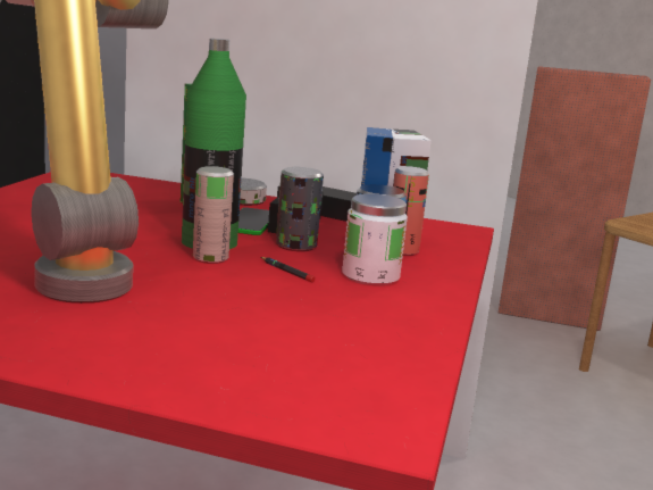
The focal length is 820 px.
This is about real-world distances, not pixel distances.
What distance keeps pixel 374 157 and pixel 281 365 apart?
0.495 metres

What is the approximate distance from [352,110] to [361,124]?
36 millimetres

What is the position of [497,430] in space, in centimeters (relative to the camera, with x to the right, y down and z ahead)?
(43.2, 46.8, 210.4)

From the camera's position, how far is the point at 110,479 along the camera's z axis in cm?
171.9

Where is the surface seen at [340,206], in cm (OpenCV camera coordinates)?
(2.4, -6.9, 146.5)

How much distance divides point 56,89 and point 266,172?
3.119 ft

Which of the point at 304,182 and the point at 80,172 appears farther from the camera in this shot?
the point at 304,182

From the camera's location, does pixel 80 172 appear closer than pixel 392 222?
Yes

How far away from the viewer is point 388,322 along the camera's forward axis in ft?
3.354

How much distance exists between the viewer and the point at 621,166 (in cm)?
268.6

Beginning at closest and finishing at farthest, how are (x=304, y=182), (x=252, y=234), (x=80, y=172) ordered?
(x=80, y=172), (x=304, y=182), (x=252, y=234)

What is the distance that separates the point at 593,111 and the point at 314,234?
1.690 meters

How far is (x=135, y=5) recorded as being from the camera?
1.239 m

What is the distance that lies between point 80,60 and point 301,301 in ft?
1.337

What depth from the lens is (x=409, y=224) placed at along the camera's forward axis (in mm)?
1278

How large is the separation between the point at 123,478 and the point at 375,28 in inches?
43.33

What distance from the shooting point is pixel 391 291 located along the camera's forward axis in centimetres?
113.2

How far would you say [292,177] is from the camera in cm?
123.4

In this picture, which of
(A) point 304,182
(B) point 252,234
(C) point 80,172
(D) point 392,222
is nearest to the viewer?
(C) point 80,172

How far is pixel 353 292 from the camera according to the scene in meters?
1.113

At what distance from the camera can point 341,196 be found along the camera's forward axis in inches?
58.28

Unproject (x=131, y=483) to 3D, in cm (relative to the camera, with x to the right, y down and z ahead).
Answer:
(-41.4, 50.7, 171.2)
